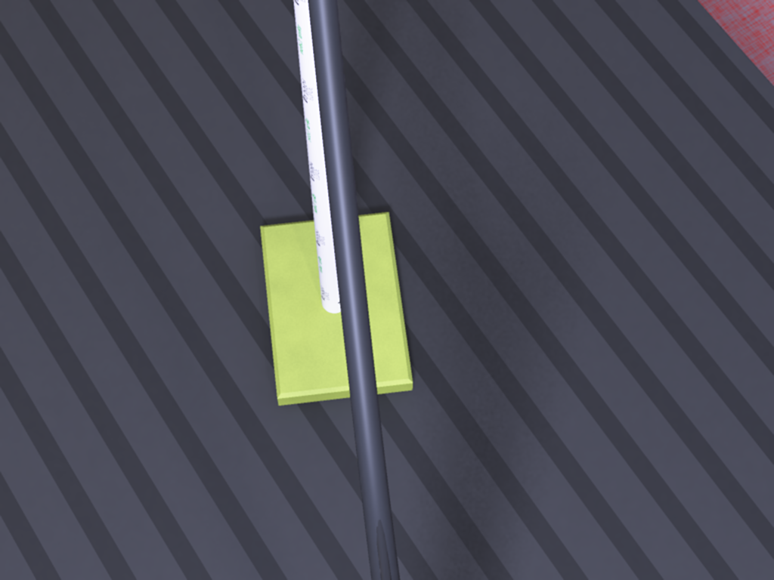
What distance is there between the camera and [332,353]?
75.9 cm

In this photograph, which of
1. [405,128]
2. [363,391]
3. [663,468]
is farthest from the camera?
[405,128]

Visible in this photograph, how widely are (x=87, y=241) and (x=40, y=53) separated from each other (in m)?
0.130

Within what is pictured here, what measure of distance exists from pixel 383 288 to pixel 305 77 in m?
0.234

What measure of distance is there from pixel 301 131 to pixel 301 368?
0.505 ft

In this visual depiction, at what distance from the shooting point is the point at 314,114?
0.580m

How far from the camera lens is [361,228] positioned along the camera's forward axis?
31.06 inches

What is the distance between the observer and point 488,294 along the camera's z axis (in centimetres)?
78.9

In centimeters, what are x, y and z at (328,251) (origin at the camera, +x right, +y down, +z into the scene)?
(-2.9, -1.9, 69.8)

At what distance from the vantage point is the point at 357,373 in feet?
1.437

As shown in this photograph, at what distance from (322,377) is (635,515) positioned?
0.178 m

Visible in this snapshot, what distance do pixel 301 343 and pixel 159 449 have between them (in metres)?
0.094

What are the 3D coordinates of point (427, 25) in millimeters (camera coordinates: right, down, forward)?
(24, -160, 861)

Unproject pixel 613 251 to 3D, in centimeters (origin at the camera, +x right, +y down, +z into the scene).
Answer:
(12.7, -2.1, 80.1)

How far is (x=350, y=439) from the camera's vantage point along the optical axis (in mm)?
755

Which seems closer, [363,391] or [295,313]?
[363,391]

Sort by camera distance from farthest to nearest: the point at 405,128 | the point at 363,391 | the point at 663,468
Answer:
the point at 405,128 → the point at 663,468 → the point at 363,391

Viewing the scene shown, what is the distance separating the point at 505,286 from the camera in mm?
792

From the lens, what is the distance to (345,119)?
1.393 ft

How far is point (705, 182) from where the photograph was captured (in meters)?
0.819

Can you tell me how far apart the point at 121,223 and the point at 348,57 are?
0.554 feet

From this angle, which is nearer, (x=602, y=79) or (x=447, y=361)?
(x=447, y=361)
